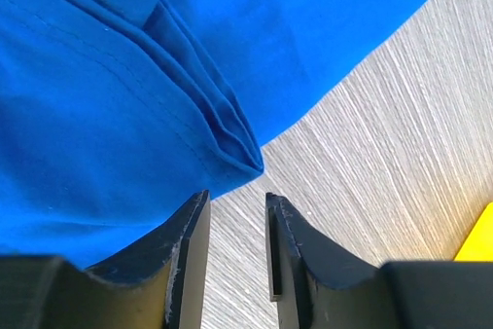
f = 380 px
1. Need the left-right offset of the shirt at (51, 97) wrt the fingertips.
Close to 6.6 centimeters to the left.
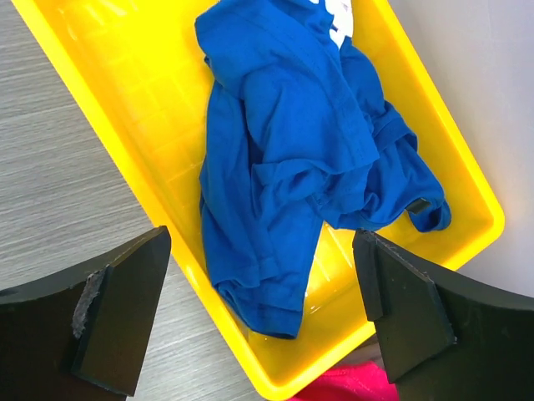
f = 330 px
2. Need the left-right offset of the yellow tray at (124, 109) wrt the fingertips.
Close to 12.1 centimeters to the left.
